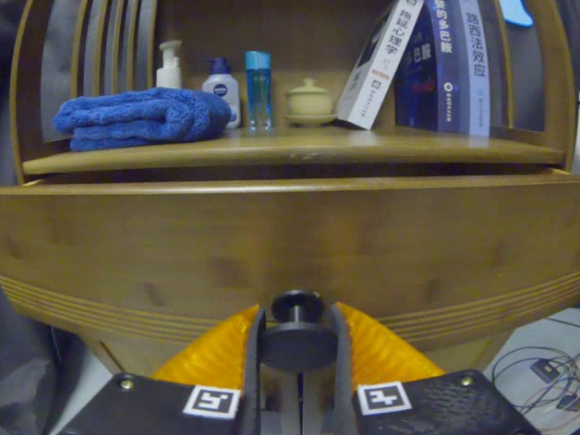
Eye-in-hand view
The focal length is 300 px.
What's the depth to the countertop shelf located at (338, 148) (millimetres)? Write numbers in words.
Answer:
two hundred millimetres
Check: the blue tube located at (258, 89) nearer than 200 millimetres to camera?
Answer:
no
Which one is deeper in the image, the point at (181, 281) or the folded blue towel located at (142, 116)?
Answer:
the folded blue towel located at (142, 116)
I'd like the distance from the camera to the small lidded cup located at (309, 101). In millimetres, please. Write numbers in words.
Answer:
four hundred four millimetres
